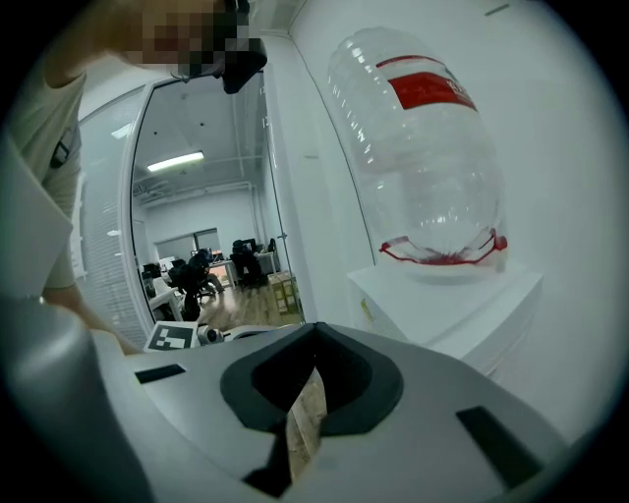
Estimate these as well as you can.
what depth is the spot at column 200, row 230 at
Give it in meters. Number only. 3.53
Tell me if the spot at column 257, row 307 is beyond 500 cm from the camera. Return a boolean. False
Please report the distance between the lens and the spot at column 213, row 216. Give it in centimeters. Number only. 363
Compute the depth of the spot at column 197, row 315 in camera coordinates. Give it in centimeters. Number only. 145
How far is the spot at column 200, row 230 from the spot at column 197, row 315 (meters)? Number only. 3.03
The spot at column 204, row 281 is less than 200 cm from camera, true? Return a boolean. False
